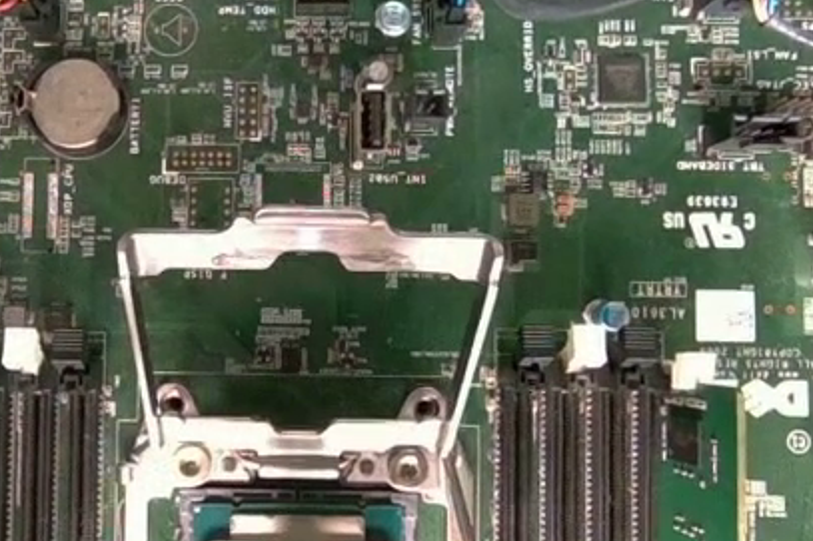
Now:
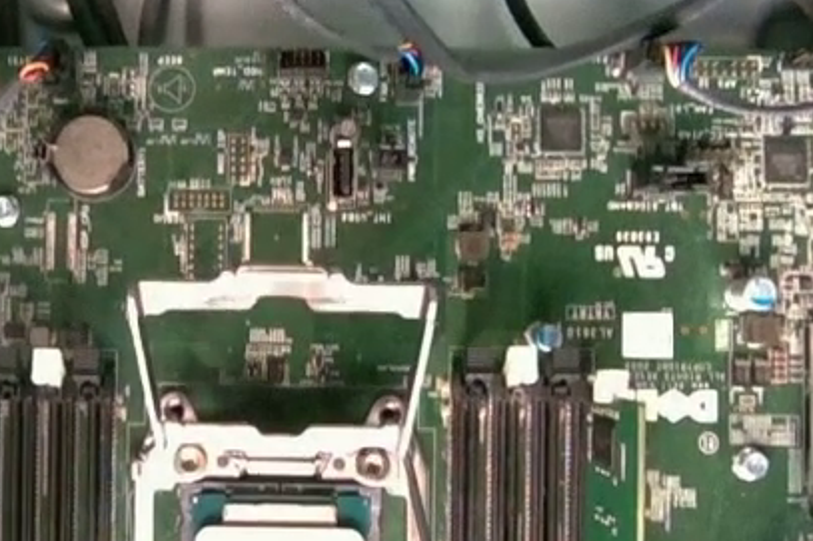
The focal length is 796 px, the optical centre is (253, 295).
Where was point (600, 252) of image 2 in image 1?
[669, 219]
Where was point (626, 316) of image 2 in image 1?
[700, 293]
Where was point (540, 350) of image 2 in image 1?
[606, 330]
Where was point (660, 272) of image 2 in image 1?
[738, 242]
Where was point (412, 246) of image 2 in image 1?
[451, 211]
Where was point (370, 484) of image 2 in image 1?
[404, 489]
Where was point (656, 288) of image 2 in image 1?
[734, 261]
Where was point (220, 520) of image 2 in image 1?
[227, 533]
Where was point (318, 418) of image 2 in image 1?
[343, 411]
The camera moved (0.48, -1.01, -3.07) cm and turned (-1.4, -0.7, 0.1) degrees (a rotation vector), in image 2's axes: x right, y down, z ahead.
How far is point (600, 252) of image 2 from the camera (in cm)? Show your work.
Match in image 1: (669, 219)
Lens distortion: small
With the camera's turn undone = (669, 219) rotated by (1.4, 0.7, -0.1) degrees = (682, 198)
Shift in x = 682 - 600 = 82 px
Pixels from centre = 682 - 253 = 429 px
Depth = (focal length * move right - pixels from centre * move ahead) / shift = (796 * 0.48 - 429 * (-3.07)) / 82 = (382.08 - (-1317.03)) / 82 = 1699.11 / 82 = 20.7 cm
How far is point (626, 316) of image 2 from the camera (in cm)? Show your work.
Match in image 1: (700, 293)
Lens distortion: small
With the camera's turn undone = (700, 293) rotated by (1.4, 0.7, -0.1) degrees = (713, 273)
Shift in x = 713 - 626 = 87 px
Pixels from centre = 713 - 253 = 460 px
Depth = (focal length * move right - pixels from centre * move ahead) / shift = (796 * 0.48 - 460 * (-3.07)) / 87 = (382.08 - (-1412.2)) / 87 = 1794.28 / 87 = 20.6 cm
